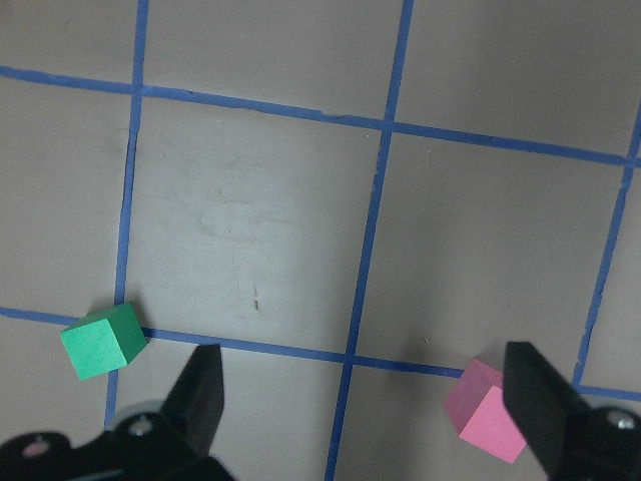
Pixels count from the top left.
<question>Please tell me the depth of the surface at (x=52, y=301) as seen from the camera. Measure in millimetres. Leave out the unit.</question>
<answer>472</answer>
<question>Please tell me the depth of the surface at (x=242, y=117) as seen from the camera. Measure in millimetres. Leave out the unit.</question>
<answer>444</answer>
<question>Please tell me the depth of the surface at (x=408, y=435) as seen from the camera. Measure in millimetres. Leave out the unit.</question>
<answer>496</answer>
